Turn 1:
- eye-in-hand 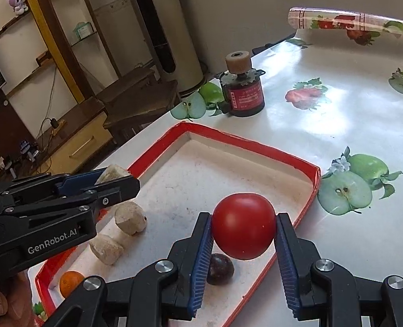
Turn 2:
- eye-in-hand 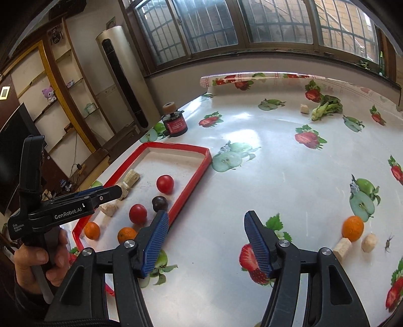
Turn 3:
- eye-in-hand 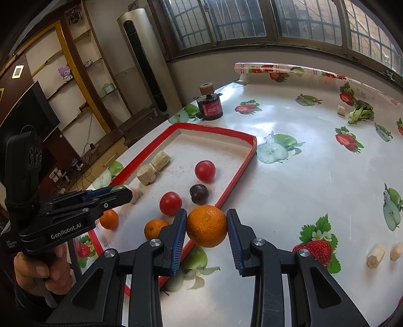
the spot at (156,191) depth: 26.1 cm
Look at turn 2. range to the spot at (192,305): 13.8 cm
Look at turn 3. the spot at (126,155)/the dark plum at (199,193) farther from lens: the spot at (126,155)
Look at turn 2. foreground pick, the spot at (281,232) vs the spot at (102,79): the spot at (281,232)
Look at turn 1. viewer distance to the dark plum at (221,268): 18.9 cm
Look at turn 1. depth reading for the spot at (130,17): 176.8 cm
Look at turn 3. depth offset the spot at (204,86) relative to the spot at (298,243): 17.2 cm
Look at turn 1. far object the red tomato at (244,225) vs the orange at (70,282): the orange
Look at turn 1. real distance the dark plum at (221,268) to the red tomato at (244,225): 10.1 cm
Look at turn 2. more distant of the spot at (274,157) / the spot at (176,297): the spot at (274,157)
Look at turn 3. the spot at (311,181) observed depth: 19.5 cm
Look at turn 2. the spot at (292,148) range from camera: 26.9 cm
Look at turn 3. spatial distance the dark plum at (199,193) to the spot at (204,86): 25.5 cm
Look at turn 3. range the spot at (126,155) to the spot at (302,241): 38.4 cm
